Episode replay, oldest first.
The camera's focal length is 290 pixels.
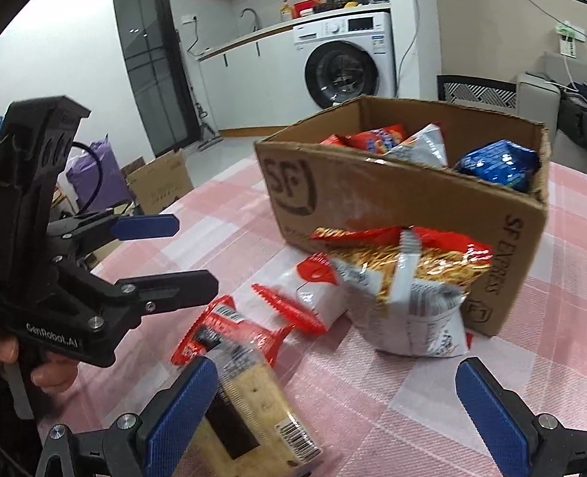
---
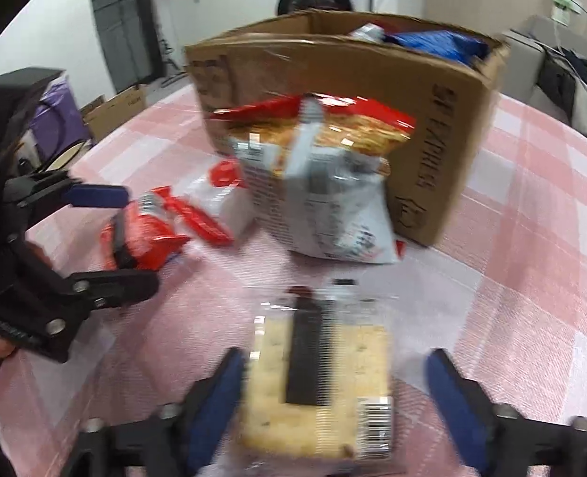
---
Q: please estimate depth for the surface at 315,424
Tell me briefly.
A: About 0.095 metres from the camera.
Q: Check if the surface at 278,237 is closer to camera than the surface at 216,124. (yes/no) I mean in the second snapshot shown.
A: Yes
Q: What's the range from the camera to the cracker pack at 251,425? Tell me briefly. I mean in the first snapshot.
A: Somewhere near 0.136 metres.
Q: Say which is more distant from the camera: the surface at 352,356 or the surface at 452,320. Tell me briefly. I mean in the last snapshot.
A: Farther: the surface at 452,320
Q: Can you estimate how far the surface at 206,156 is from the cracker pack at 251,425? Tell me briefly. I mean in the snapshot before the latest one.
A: The distance is about 2.970 metres.
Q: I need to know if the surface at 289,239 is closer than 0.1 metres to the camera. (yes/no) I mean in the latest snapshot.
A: No
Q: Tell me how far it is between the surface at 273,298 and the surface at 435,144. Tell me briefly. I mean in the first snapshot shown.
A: Estimated: 0.184 metres.
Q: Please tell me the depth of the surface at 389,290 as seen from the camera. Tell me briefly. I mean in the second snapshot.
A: It's about 0.161 metres away.
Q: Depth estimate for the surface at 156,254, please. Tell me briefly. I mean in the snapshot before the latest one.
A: It's about 0.377 metres away.
